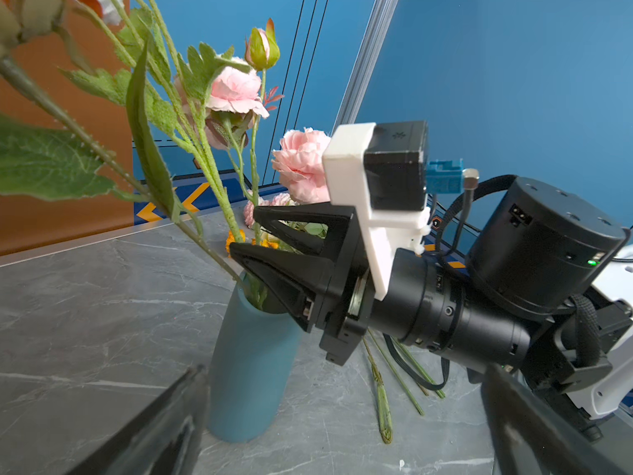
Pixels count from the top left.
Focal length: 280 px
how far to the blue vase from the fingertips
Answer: Roughly 19.2 cm.
